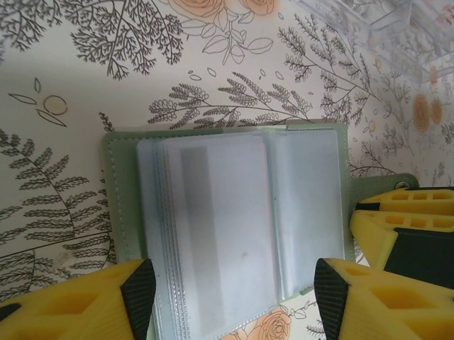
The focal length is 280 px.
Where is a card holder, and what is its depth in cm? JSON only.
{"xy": [242, 208], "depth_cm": 13.8}
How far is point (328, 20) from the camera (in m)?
0.193
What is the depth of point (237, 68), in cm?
14.8
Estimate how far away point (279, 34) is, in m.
0.166
